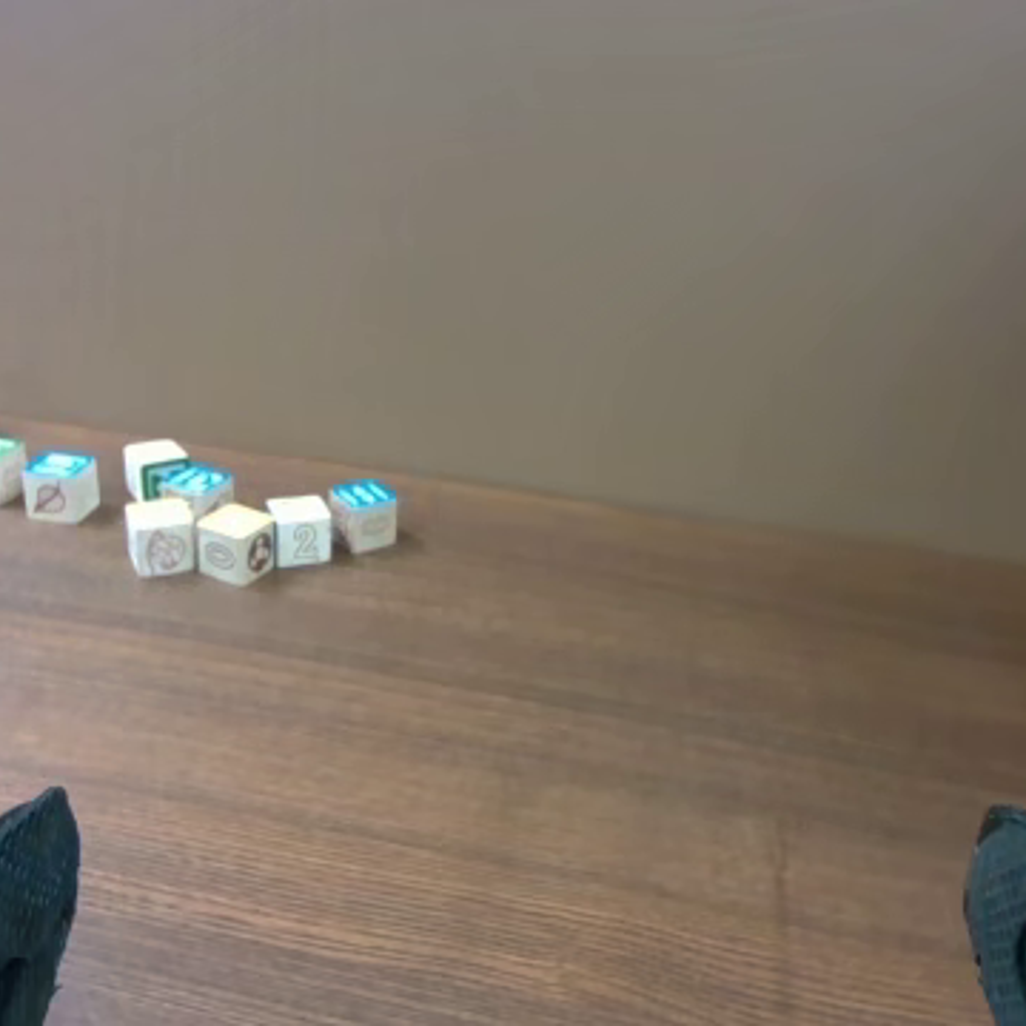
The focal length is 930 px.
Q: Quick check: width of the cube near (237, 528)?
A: 3.8 cm
